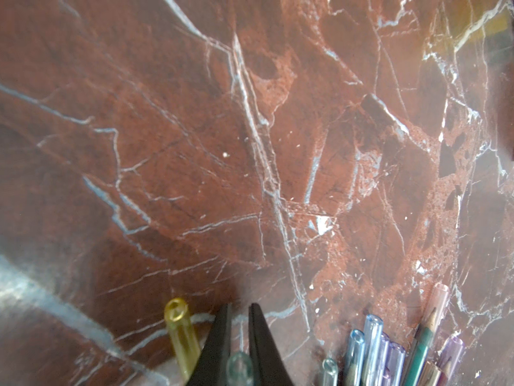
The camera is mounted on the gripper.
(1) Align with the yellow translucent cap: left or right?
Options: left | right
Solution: left
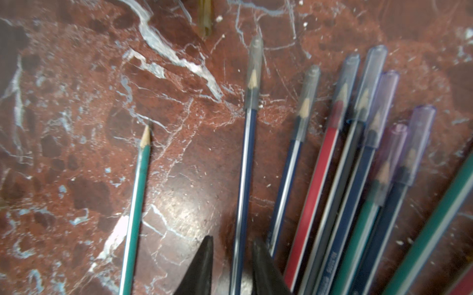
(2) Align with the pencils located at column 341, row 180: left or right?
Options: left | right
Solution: right
